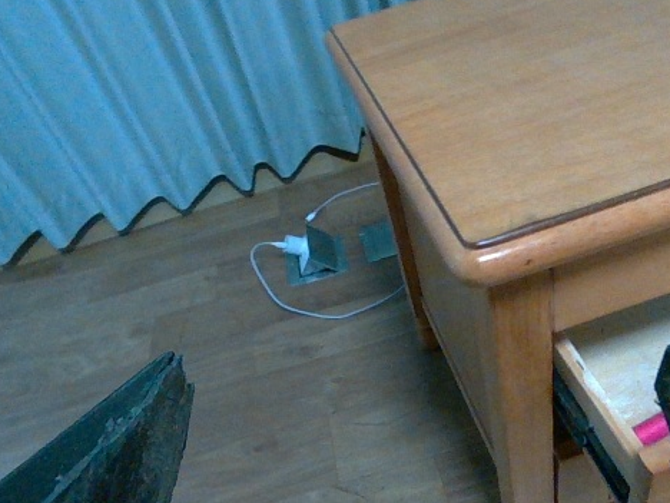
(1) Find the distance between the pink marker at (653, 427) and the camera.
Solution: About 392mm
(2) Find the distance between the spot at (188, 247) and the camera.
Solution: About 1372mm
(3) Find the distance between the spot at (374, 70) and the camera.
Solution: About 514mm
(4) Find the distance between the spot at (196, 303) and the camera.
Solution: About 1197mm
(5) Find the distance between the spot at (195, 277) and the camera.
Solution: About 1269mm
